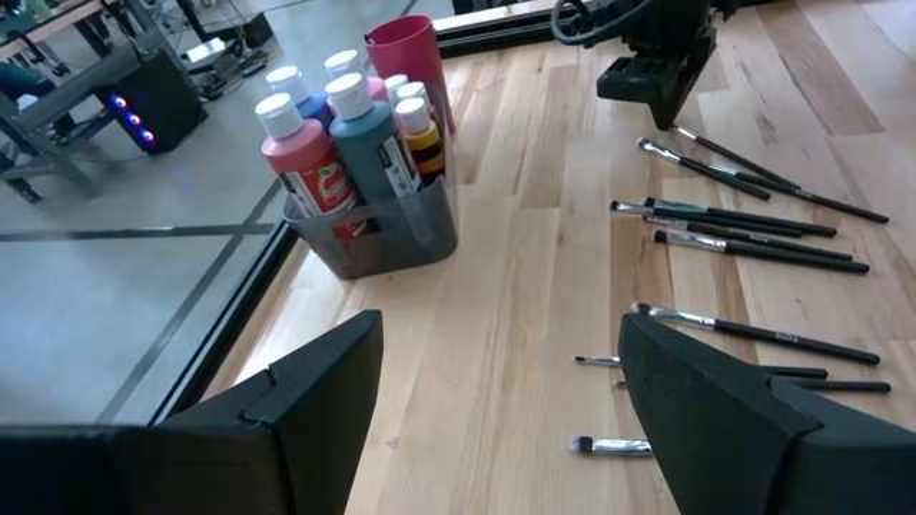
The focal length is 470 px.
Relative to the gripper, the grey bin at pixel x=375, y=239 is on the left.
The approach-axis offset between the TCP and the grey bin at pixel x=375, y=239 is 27.9 cm.
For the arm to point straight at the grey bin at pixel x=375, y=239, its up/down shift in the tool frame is 6.1 cm down.
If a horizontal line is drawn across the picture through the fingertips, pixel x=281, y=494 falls below it.
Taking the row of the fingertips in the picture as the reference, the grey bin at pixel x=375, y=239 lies above it.
